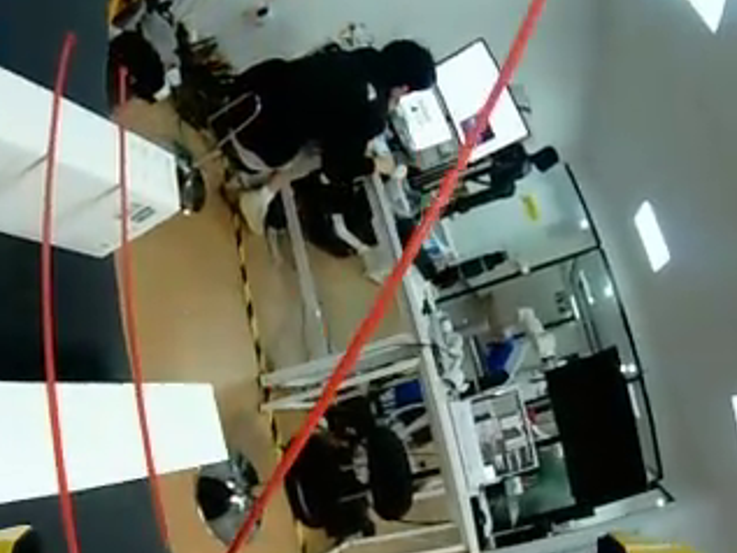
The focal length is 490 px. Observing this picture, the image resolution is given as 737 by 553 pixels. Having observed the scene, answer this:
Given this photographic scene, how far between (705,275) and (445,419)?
8.964 ft

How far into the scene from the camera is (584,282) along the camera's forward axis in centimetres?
555.2

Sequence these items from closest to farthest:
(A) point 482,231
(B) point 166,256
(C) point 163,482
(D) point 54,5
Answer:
(D) point 54,5 → (C) point 163,482 → (B) point 166,256 → (A) point 482,231

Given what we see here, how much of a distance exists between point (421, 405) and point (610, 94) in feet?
10.817

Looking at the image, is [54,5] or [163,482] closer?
[54,5]

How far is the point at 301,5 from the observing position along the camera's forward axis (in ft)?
8.643

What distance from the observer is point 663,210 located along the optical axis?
3640 mm

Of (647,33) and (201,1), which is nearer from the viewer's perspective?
(201,1)

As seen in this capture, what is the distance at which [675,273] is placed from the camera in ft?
12.313

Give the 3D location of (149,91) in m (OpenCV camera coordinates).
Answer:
(-0.760, -0.683, 1.546)

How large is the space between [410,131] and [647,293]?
3636mm

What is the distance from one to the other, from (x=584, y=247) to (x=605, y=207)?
1.835ft

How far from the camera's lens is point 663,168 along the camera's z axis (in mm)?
3345

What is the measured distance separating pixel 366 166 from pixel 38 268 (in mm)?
1687

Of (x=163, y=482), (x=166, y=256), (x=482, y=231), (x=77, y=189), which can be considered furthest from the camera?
(x=482, y=231)

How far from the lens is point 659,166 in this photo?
342.8 cm

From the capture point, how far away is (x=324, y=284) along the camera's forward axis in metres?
3.230

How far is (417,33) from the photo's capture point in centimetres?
316.2

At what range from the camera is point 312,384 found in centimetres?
204.8

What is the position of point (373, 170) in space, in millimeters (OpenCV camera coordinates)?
(23, -435, 1986)

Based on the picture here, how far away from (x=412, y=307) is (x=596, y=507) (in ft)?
14.931

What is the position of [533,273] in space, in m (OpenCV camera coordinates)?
(2.022, -0.073, 5.776)

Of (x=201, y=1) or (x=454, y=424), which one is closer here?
(x=454, y=424)
